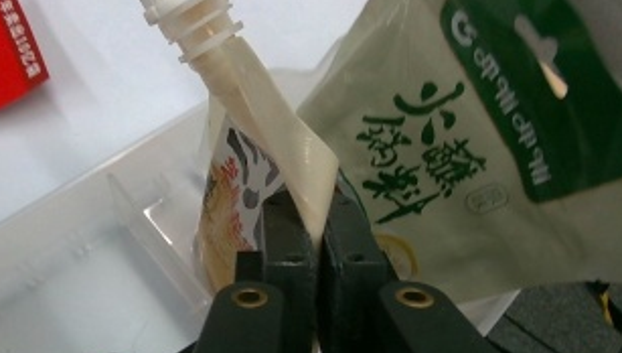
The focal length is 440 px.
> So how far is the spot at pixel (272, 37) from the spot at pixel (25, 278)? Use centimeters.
20.4 centimeters
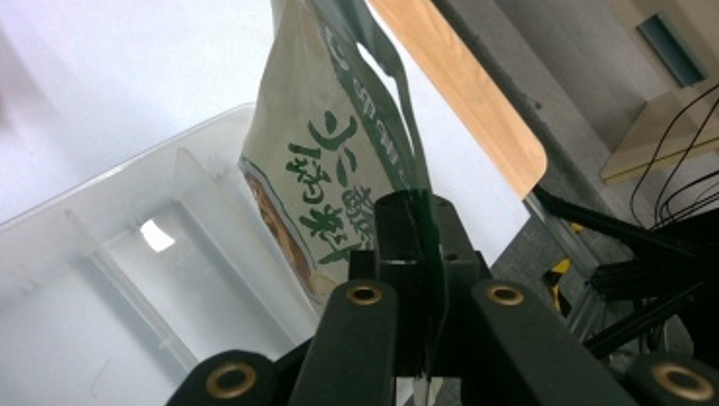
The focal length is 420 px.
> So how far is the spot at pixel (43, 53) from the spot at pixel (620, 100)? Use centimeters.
178.8 centimeters
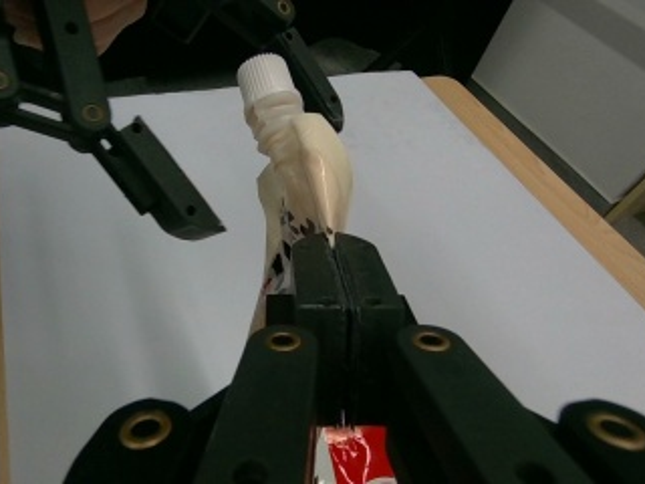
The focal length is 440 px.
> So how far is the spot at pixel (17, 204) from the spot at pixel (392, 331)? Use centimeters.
37.8 centimeters
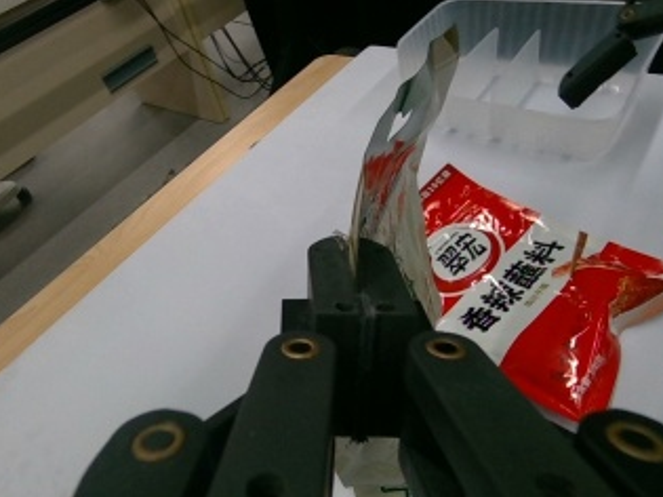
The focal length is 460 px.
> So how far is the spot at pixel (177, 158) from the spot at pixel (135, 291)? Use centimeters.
135.6 centimeters
